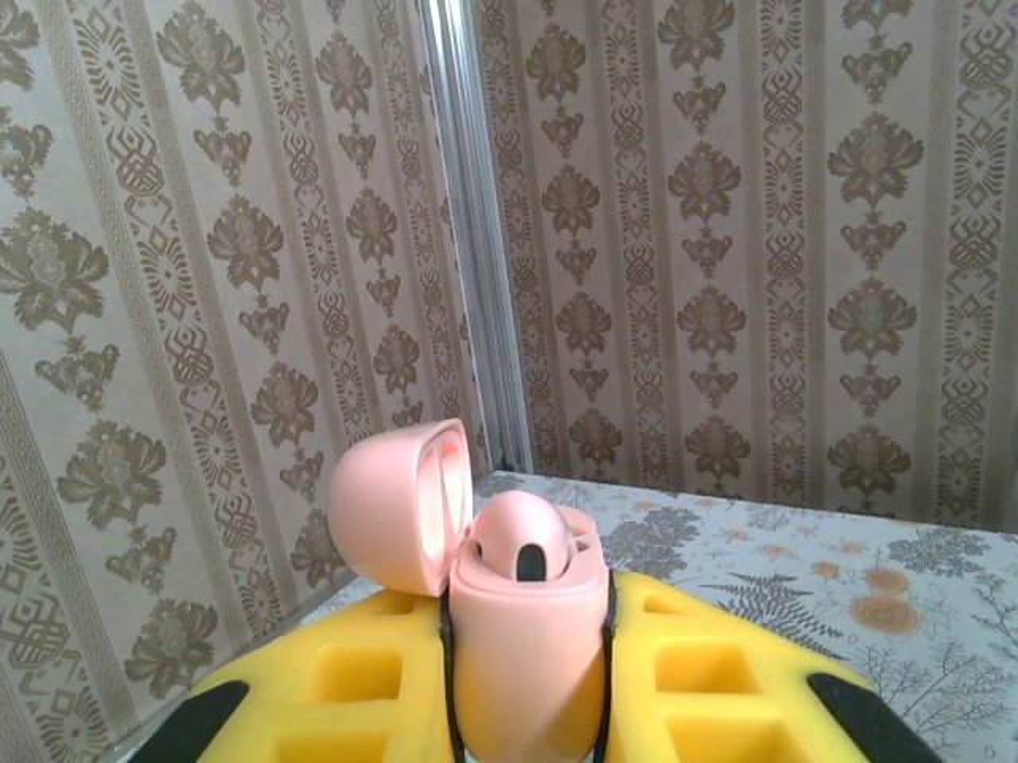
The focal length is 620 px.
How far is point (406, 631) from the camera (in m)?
0.07
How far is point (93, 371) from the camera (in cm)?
39.7
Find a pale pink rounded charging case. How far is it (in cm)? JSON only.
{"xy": [520, 568], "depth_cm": 7.2}
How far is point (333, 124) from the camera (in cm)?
55.6
